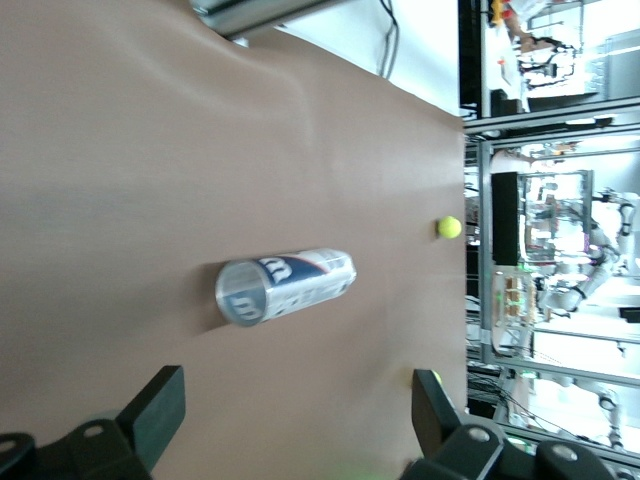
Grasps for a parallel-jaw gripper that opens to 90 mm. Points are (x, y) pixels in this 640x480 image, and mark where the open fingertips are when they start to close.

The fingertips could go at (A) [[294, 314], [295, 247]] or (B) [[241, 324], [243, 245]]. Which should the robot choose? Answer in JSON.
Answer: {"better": "A", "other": "slips"}

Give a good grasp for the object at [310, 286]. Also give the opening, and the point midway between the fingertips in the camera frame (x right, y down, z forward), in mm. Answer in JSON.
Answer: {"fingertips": [[295, 244], [300, 312]], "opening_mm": 89, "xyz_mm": [-32, 45, 503]}

